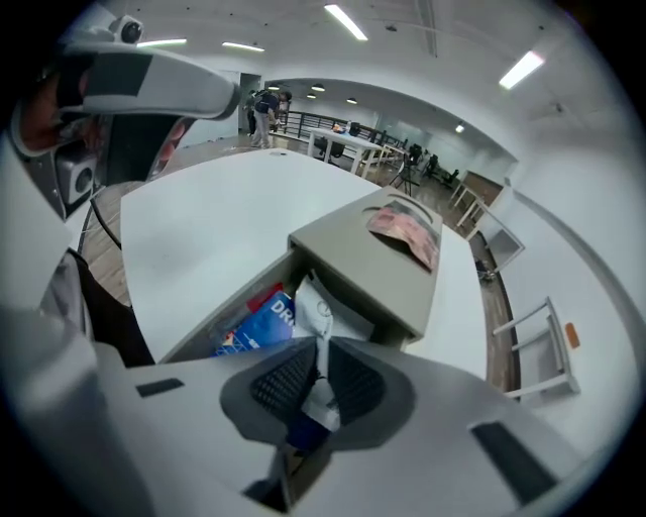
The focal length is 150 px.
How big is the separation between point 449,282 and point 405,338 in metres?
0.218

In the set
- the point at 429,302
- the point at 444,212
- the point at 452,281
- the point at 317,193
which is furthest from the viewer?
the point at 444,212

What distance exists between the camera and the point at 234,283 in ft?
0.482

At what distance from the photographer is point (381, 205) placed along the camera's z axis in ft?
0.587

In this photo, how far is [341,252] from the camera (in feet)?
0.351

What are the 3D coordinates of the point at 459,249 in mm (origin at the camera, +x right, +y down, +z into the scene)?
(346, -33, 314)

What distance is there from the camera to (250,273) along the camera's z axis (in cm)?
15.9

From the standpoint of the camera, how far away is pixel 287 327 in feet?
0.382

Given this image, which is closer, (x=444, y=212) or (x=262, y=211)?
(x=262, y=211)

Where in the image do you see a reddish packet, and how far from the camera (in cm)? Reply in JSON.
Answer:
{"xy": [406, 231], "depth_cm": 13.5}

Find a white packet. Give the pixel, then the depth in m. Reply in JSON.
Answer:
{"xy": [321, 315], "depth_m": 0.112}

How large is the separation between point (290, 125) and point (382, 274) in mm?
6329

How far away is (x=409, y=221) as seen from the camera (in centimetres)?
15.0

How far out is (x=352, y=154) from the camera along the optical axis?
12.208ft

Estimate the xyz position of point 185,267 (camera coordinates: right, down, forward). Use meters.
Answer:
(-0.162, 0.005, 0.141)

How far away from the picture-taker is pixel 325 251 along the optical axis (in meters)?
0.104

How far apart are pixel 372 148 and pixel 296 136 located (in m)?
4.137

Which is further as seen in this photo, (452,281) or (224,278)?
(452,281)

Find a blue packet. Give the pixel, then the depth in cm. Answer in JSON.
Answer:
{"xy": [259, 326], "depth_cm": 9.8}

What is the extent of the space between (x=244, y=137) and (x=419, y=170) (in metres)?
6.747
